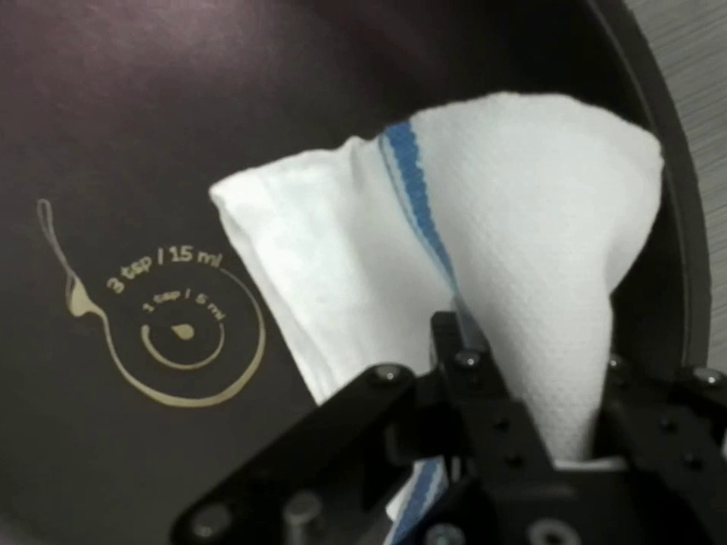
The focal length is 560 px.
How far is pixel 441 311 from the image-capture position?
16.2 centimetres

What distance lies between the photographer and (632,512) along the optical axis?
0.276ft

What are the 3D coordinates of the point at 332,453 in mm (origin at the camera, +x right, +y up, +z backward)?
(-5, -31, -95)

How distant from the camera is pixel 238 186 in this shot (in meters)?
0.186

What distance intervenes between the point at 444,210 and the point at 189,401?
13.2 centimetres

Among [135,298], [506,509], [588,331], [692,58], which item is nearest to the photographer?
[506,509]

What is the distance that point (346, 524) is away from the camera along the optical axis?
0.100 m

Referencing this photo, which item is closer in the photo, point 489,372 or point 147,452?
point 489,372

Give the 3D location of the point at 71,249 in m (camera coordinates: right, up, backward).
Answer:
(-0.099, 0.008, -0.198)

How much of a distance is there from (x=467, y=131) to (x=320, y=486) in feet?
0.289

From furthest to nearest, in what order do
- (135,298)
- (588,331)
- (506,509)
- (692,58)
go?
1. (135,298)
2. (692,58)
3. (588,331)
4. (506,509)

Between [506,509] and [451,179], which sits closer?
[506,509]

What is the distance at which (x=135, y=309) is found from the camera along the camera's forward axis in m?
0.204

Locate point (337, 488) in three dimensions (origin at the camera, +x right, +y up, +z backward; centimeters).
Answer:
(-0.4, -3.7, -9.6)

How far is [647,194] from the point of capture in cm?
13.1

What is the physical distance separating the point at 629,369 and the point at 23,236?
0.636ft

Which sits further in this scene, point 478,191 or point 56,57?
point 56,57

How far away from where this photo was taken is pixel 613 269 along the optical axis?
129 millimetres

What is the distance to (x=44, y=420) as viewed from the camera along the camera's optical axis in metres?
0.218

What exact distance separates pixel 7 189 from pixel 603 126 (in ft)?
0.610

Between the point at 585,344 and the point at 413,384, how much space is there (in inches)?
1.49

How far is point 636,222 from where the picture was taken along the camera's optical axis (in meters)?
0.130

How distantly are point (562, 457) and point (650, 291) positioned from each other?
0.064 m
